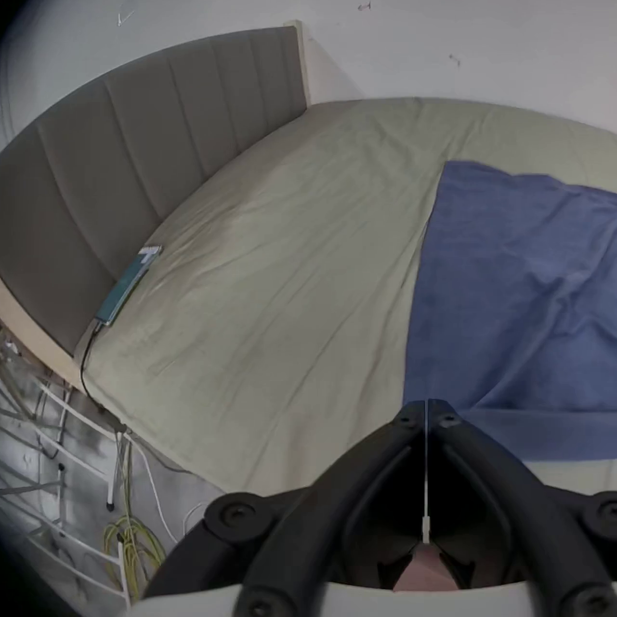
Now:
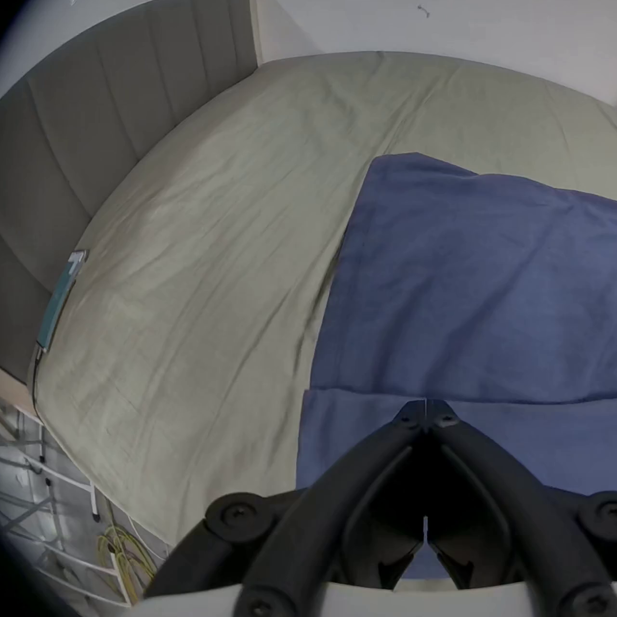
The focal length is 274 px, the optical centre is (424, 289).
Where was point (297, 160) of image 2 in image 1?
[369, 188]
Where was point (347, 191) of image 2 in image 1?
[415, 212]
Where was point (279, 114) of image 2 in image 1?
[343, 150]
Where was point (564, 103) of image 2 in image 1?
[583, 140]
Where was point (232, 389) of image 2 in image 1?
[328, 351]
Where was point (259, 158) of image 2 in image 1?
[334, 185]
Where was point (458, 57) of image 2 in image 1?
[487, 102]
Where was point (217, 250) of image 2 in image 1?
[308, 250]
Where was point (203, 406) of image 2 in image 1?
[296, 366]
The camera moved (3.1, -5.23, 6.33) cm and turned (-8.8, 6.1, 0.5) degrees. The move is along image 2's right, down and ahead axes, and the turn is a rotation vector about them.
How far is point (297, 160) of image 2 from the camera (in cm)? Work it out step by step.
Match in image 1: (369, 188)
Lens distortion: too large to triangulate
Depth: about 29.4 cm
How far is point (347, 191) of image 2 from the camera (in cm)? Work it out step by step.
Match in image 1: (415, 212)
Lens distortion: too large to triangulate
Depth: about 26.9 cm
